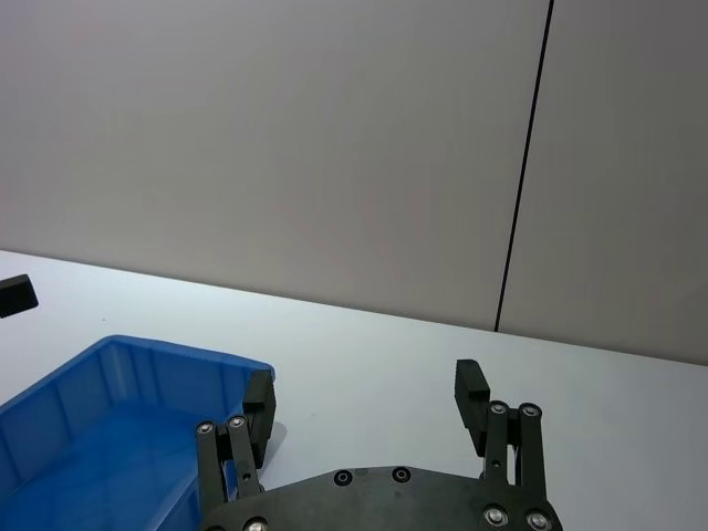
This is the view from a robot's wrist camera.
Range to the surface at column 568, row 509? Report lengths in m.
~0.332 metres
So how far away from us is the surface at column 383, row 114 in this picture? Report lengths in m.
~0.509 metres
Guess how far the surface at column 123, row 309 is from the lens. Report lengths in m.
~0.594 metres
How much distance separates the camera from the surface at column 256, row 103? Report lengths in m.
~0.549 metres
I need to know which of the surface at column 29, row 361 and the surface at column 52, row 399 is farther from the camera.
the surface at column 29, row 361
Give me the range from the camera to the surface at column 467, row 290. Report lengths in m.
~0.560 metres
